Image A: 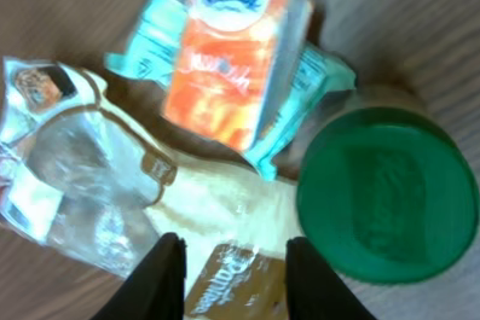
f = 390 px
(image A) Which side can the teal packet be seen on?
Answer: right
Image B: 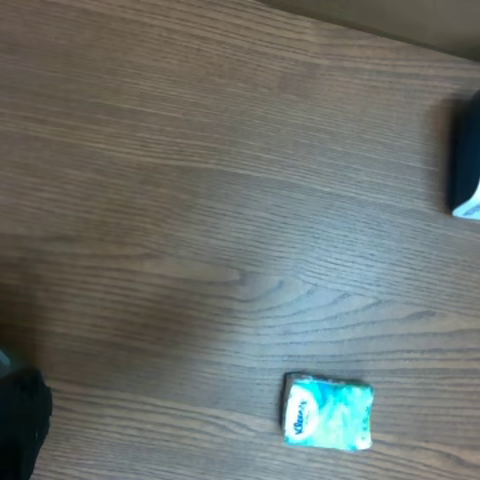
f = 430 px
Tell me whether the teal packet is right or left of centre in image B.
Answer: right
